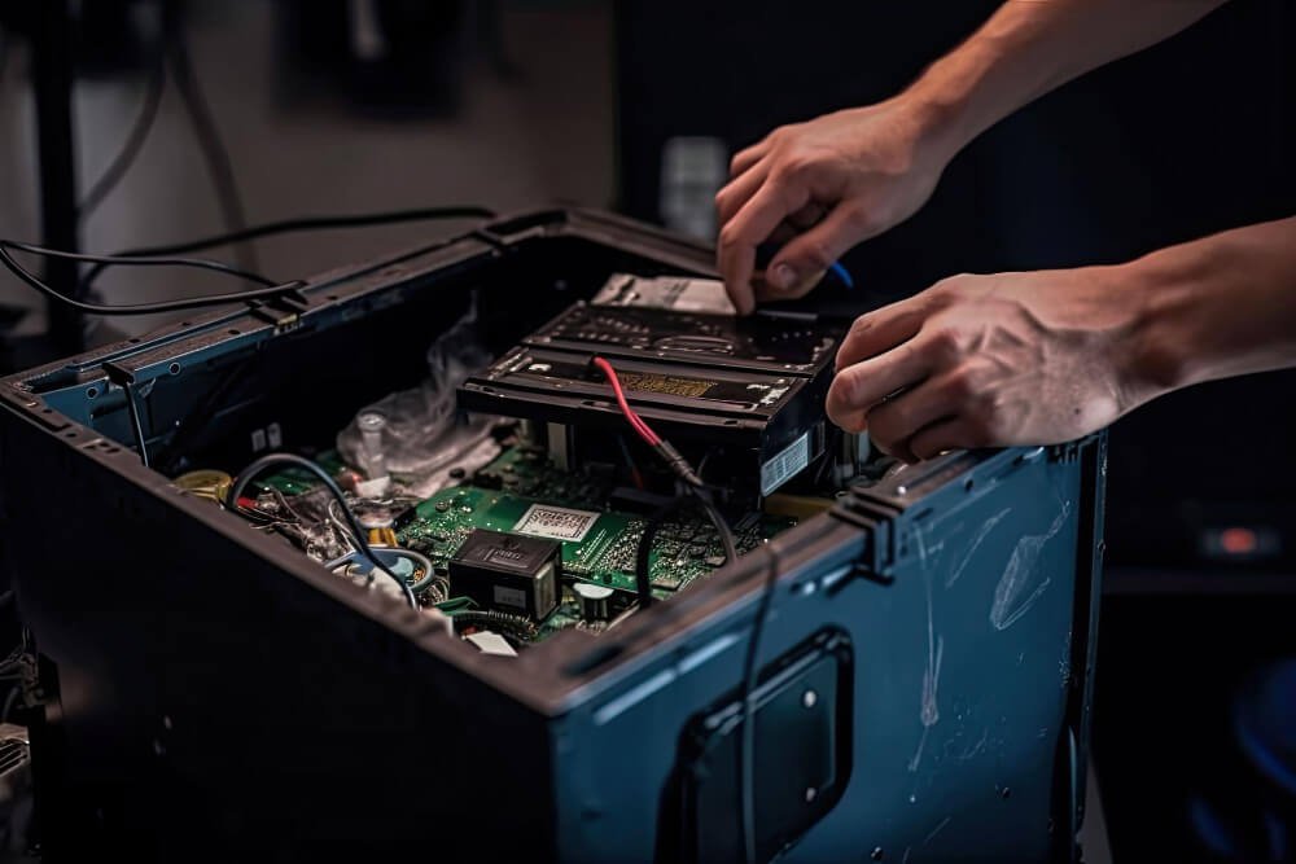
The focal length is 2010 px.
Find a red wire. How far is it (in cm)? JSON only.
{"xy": [626, 406], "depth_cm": 77.7}
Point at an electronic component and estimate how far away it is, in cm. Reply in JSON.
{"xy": [674, 381], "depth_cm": 80.3}
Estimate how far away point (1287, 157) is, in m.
1.038
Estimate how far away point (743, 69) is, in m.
1.143
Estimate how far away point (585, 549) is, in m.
0.794
